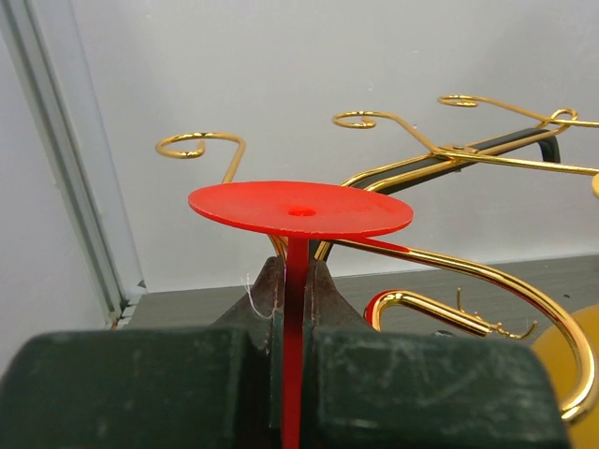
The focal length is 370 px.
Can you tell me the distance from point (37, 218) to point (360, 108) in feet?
1.415

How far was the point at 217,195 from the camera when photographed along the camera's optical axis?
0.433ft

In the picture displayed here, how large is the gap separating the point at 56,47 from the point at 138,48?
93mm

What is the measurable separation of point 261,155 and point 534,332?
0.435m

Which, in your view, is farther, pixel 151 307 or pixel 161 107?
pixel 151 307

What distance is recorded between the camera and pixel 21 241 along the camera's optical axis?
0.398 meters

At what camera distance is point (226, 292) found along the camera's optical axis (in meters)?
0.585

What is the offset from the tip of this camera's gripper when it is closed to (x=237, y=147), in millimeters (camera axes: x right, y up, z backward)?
(-86, 129, -371)

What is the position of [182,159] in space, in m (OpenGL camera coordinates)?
(-0.167, 0.095, -0.523)

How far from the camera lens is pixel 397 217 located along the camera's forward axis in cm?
11.7

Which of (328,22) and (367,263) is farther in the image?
(367,263)

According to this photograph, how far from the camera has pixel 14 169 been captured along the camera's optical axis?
39.3cm

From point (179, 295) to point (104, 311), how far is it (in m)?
0.114

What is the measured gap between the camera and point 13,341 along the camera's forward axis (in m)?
0.376

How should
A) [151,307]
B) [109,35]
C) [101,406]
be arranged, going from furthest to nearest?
[151,307], [109,35], [101,406]

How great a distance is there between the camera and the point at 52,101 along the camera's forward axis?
443 millimetres

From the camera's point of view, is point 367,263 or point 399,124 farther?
point 367,263

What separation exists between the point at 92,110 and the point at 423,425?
558 mm

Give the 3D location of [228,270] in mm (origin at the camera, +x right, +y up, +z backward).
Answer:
(-117, -74, -607)

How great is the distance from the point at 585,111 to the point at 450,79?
0.725ft

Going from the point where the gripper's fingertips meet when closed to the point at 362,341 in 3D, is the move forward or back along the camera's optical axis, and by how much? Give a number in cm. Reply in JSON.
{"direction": "back", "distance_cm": 11.6}

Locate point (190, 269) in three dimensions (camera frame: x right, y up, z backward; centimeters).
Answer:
(-17.9, -7.2, -60.1)

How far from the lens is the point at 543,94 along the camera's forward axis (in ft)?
1.723

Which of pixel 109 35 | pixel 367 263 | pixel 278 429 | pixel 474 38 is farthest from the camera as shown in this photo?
pixel 367 263

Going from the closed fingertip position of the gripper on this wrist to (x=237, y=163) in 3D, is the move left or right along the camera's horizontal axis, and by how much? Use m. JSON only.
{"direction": "left", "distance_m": 0.088}

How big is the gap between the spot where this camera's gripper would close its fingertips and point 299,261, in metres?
0.033

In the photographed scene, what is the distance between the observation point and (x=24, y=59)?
41.1cm
